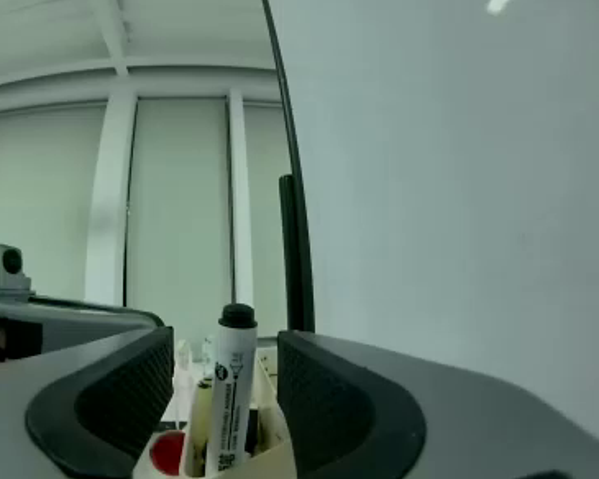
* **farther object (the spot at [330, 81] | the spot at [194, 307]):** The spot at [194, 307]
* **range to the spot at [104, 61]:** 1.2 m
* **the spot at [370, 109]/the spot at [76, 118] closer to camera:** The spot at [370, 109]
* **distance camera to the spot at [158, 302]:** 1.5 m
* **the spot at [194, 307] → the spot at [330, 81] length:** 1.8 m
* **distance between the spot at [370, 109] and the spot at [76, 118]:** 2.3 m
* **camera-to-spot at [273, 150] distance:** 1.9 m
